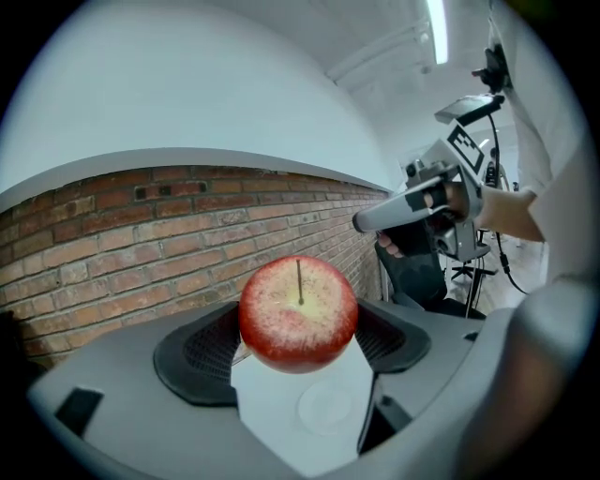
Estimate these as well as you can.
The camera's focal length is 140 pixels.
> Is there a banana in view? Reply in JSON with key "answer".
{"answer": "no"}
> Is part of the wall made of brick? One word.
Yes
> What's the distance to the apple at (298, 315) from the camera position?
0.063 metres.
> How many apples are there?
There is one apple.
